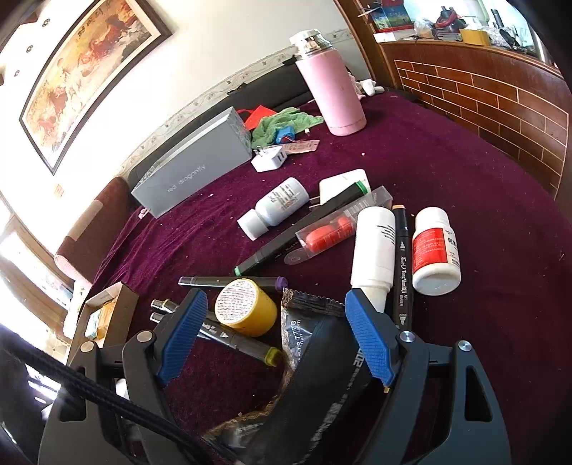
Based on this photo, what's the distance between the dark pouch seen at (318,361) and the point at (179,275) (centimeters)?
Answer: 24.0 centimetres
please estimate depth for the dark pouch seen at (318,361)
[centimeters]
Answer: 9.7 centimetres
Compute the depth of the point at (381,390) in camera coordinates. [centimeters]
Answer: 9.6 centimetres
What's the camera depth reading for the point at (311,381) (centimeters)?
Answer: 9.1 centimetres
Of the point at (117,203) and the point at (290,241), which has the smaller depth?
Answer: The point at (290,241)
Compute the depth of the point at (179,275) in camera coordinates. [centimeters]
Answer: 28.1 centimetres
Is the gap between the camera and the point at (279,49) smaller than 72 centimetres? Reply YES or NO.
Answer: NO
